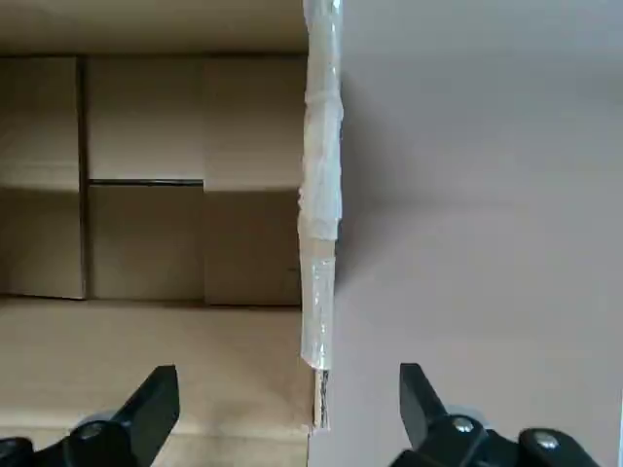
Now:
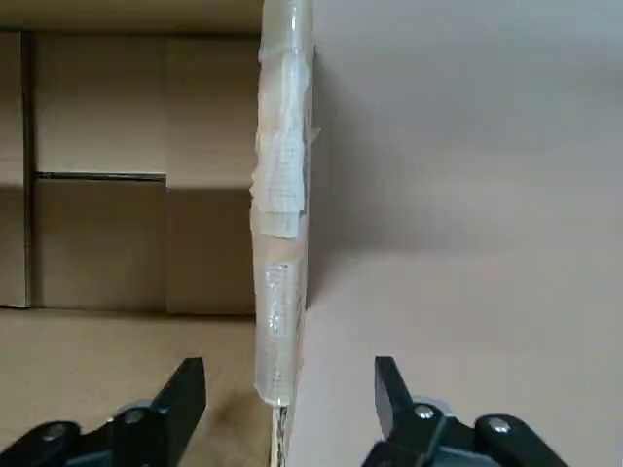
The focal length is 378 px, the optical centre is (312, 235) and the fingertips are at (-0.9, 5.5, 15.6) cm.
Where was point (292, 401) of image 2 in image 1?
[331, 367]
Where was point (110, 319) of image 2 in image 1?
[156, 309]
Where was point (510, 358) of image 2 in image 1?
[515, 342]
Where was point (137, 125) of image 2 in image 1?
[177, 136]
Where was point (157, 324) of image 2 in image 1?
[197, 313]
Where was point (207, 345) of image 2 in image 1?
[243, 331]
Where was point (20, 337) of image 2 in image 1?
[81, 324]
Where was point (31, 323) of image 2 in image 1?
[88, 313]
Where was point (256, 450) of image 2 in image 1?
[301, 406]
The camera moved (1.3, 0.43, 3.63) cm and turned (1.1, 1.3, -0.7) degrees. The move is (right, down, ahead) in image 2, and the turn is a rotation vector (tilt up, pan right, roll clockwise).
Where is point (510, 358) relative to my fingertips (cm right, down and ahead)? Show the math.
Match in image 1: (515, 342)
Lens distortion: small
With the camera's turn undone = (515, 342) rotated by (-1.1, -1.3, 0.7) degrees = (504, 351)
Disparity in y = 351 − 358 = -7 px, too small to triangulate
Estimated depth ≈ 31.7 cm
Right of the camera ≈ 16.8 cm
Down from the camera ≈ 10.5 cm
From the fingertips = (right, down, depth) − fingertips = (16.8, 10.5, 31.7) − (-0.9, 5.5, 15.6) = (17.7, 5.0, 16.1) cm
Would the fingertips close on that exact spot? no
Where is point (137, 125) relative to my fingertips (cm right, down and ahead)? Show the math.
Match in image 1: (177, 136)
Lens distortion: small
With the camera's turn undone = (177, 136) rotated by (-1.1, -1.3, 0.7) degrees = (169, 141)
Disparity in x = 169 − 137 = 32 px
Pixels from centre = 169 − 312 = -143 px
Depth = (focal length × move right − pixels from centre × move ahead) / disparity = (378 × 1.3 − (-143) × 3.63) / 32 = (491.4 − (-519.09)) / 32 = 1010.49 / 32 = 31.6 cm
Right of the camera ≈ -14.8 cm
Down from the camera ≈ -9.2 cm
From the fingertips = (right, down, depth) − fingertips = (-14.8, -9.2, 31.6) − (-0.9, 5.5, 15.6) = (-13.9, -14.7, 16.0) cm
Would the fingertips close on that exact spot? no
